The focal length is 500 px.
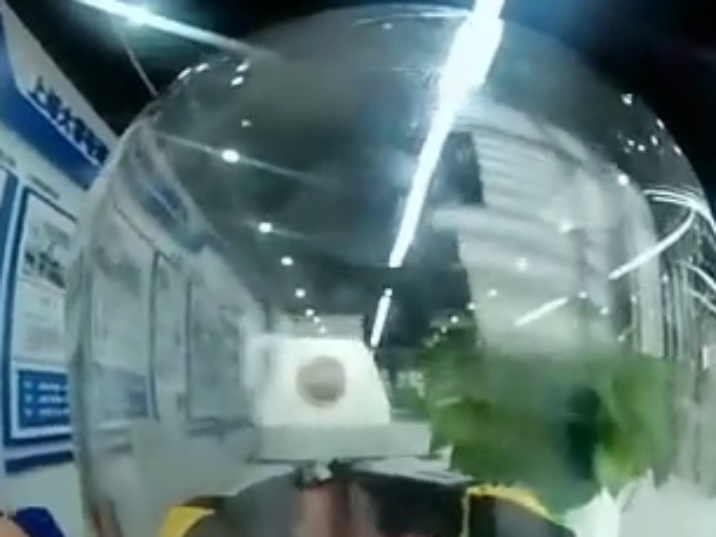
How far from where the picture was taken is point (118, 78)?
2587 millimetres

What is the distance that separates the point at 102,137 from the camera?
255.3 centimetres

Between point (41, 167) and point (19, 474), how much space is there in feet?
4.41

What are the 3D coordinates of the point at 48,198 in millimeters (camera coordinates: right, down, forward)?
(-1464, -404, 2021)

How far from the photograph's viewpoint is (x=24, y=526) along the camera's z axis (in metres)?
1.51

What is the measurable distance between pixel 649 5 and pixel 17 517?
144.85 inches

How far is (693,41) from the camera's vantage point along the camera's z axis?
80.36 inches

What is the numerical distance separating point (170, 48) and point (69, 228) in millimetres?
1144

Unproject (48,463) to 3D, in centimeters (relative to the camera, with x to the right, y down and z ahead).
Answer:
(-144.7, 79.2, 182.2)

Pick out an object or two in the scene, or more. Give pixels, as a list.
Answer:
- cover (404, 427)

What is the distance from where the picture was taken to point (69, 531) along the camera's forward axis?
1850mm

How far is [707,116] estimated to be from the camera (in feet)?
8.26

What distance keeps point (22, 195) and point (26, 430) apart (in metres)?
1.00

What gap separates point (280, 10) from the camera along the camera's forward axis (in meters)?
2.38

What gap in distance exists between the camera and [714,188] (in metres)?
3.13
